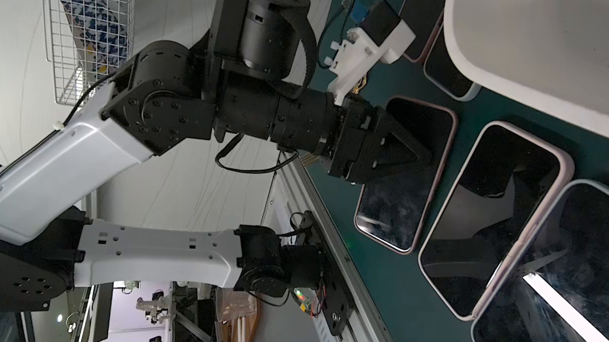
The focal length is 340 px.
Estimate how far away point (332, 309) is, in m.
0.484
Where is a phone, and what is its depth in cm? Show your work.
Position in the image: (514, 174)
Endpoints: (435, 289), (537, 137)
Size in the image = sqrt((537 - 435)^2 + (289 - 137)^2) = 183 px
Real size ≈ 15.0 cm
Depth = focal length * real size / size in the image = 340 * 15.0 / 183 = 27.9 cm
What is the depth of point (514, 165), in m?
0.264
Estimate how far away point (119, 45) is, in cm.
45.7
